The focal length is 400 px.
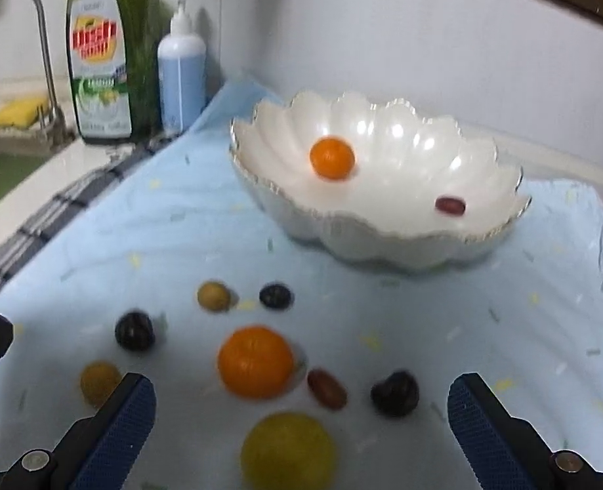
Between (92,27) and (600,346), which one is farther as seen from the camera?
(92,27)

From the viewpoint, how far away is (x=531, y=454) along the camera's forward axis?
0.225 ft

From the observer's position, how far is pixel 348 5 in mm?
422

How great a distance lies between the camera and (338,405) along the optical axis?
225 mm

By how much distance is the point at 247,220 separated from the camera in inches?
14.23

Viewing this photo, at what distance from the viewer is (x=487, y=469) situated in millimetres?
79

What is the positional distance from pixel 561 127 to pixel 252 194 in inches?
16.63

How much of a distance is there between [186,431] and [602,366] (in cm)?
32.1

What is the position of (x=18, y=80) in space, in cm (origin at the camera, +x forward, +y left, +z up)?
(55.8, 51.3, 30.5)

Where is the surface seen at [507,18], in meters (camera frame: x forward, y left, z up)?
(0.383, -0.245, 0.274)

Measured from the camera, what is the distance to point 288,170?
1.379 feet

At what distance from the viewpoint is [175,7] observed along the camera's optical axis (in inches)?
17.53

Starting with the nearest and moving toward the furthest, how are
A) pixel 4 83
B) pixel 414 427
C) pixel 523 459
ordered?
pixel 523 459, pixel 414 427, pixel 4 83

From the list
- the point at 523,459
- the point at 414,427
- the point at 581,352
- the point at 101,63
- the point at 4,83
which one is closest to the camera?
the point at 523,459

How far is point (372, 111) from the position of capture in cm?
47.6

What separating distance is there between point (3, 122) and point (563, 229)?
2.791ft

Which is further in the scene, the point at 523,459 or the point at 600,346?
the point at 600,346

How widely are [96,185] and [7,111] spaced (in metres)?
0.37

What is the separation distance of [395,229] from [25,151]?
1.757 ft

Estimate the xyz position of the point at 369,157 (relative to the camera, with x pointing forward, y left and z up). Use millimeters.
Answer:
(465, -80, 103)

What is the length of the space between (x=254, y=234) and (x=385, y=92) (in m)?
0.27

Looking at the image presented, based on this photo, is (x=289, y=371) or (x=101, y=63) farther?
(x=101, y=63)

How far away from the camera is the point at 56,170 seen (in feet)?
1.40
